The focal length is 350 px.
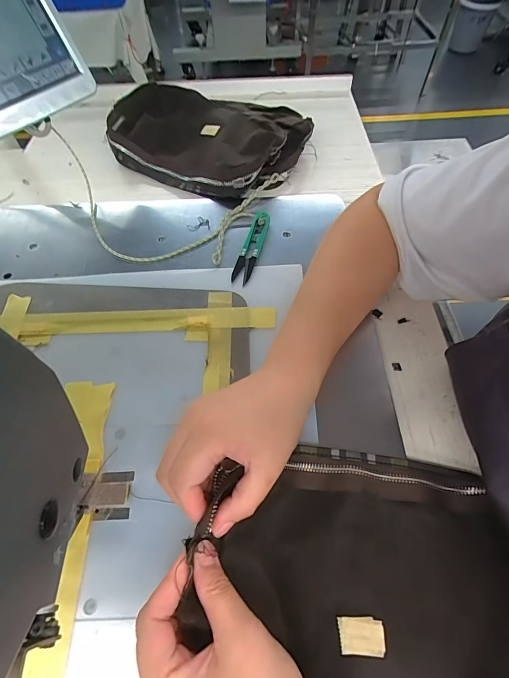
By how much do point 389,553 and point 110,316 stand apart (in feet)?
1.042

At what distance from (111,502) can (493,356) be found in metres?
0.292

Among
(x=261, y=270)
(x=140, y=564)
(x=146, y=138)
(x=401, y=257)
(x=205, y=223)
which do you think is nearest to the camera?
(x=140, y=564)

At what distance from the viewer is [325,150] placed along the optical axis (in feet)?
1.728

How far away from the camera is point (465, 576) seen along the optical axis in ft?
0.776

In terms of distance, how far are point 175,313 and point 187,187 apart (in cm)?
21.2

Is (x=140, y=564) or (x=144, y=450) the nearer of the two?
(x=140, y=564)

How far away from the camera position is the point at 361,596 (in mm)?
231

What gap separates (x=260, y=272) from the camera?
1.259 feet

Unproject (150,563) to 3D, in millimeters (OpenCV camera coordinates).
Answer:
(-74, 161, 249)

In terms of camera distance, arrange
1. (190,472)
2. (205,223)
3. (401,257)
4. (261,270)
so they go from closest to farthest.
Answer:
(190,472) < (401,257) < (261,270) < (205,223)

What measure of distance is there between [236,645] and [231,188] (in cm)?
43.2

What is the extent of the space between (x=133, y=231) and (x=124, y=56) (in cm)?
204.7

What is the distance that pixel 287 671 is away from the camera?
0.579 feet

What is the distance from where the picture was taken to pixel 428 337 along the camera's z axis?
34.7 centimetres

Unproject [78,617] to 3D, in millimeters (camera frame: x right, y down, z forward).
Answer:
(-117, 186, 233)

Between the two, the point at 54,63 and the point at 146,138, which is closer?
the point at 54,63

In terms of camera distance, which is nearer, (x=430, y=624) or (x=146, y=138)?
(x=430, y=624)

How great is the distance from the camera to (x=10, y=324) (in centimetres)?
35.3

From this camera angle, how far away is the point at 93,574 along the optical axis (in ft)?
0.805

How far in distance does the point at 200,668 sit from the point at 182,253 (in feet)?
1.154

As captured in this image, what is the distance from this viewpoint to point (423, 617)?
225mm

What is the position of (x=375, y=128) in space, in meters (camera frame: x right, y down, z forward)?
(0.655, -1.135, 1.879)
